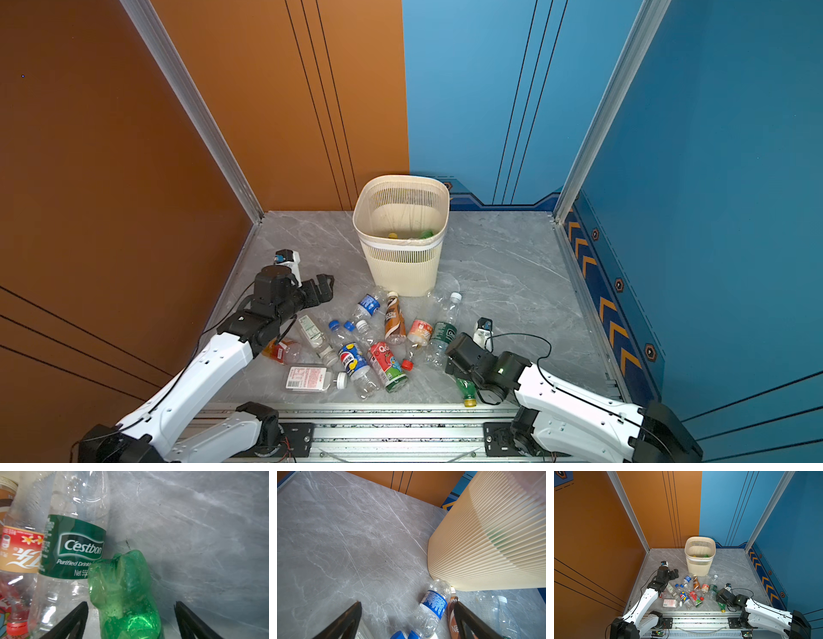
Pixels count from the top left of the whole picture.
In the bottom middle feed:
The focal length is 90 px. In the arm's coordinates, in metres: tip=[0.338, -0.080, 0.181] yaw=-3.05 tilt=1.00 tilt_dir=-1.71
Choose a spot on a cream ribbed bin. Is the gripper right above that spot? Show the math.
Cream ribbed bin: at (480, 543)
Spot straight below the gripper: (384, 608)
Error right in the picture ≈ 0.124 m
Error up in the picture ≈ 0.087 m
Picture right, in the arm's axes = (cos(yaw), sin(yaw)) = (cos(-3.05), sin(-3.05)) = (-0.996, -0.091)
Picture up, in the arm's axes = (-sin(yaw), cos(yaw)) = (0.091, -0.996)
Move = error right × picture right + error up × picture up = 0.124 × (-0.996, -0.091) + 0.087 × (0.091, -0.996) = (-0.116, -0.098) m
Goal = tip + move = (0.338, -0.080) + (-0.116, -0.098) = (0.222, -0.178) m
Length of the move = √((-0.116)² + (-0.098)²) = 0.152 m
Lined up (within 0.02 m)? 0.152 ≥ 0.02, so no
